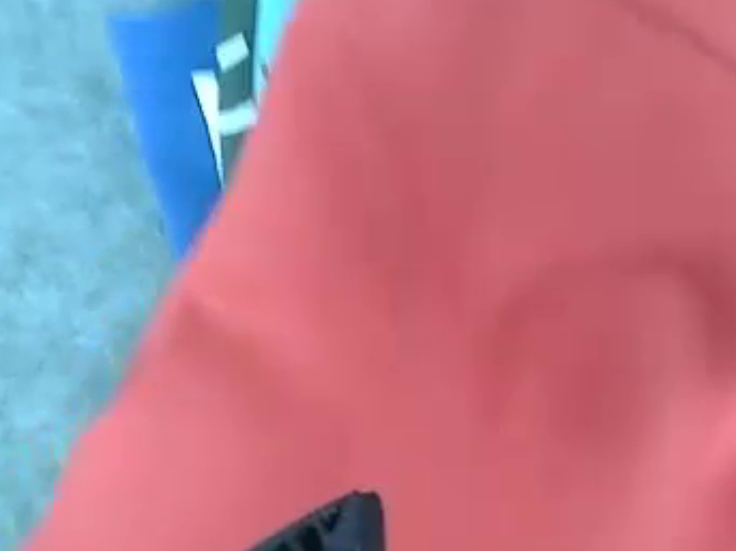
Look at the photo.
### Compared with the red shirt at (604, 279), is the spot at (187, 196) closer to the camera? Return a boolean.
False

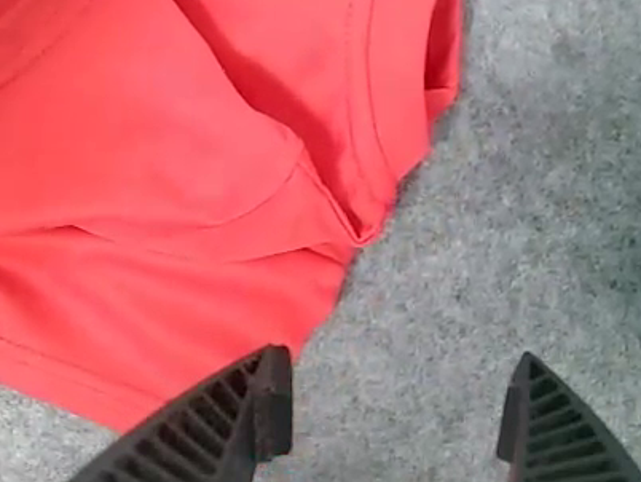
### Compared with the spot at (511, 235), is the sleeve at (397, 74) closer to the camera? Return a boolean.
True

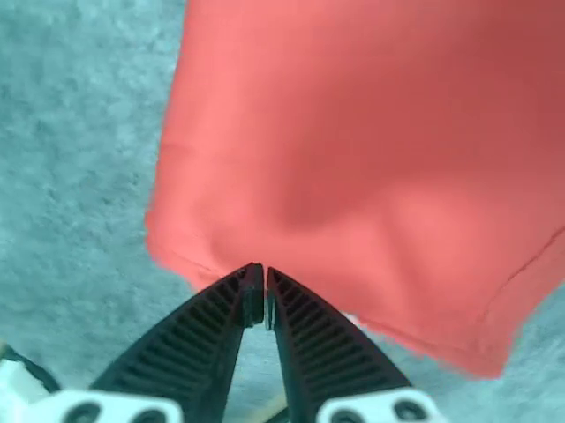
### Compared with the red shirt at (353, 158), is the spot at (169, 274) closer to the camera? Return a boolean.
False

